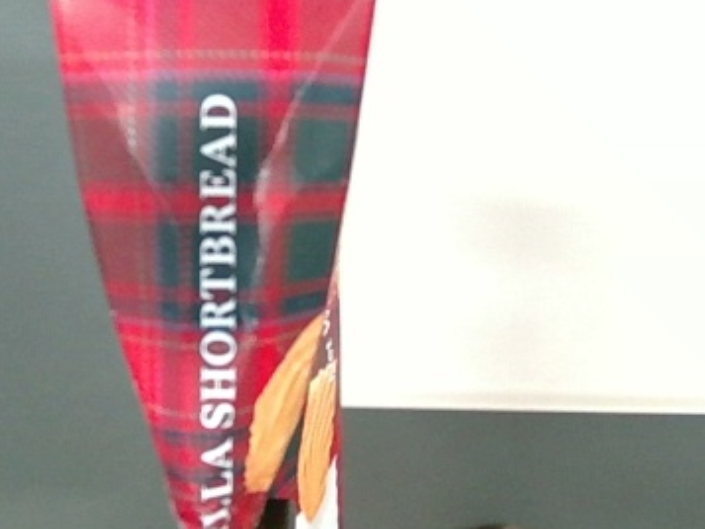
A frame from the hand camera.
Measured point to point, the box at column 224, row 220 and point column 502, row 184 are 32.0 centimetres apart.
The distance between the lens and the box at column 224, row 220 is 8.6 centimetres.
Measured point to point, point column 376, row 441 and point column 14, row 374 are 20.1 centimetres apart.
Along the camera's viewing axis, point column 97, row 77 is 8.3 centimetres out.
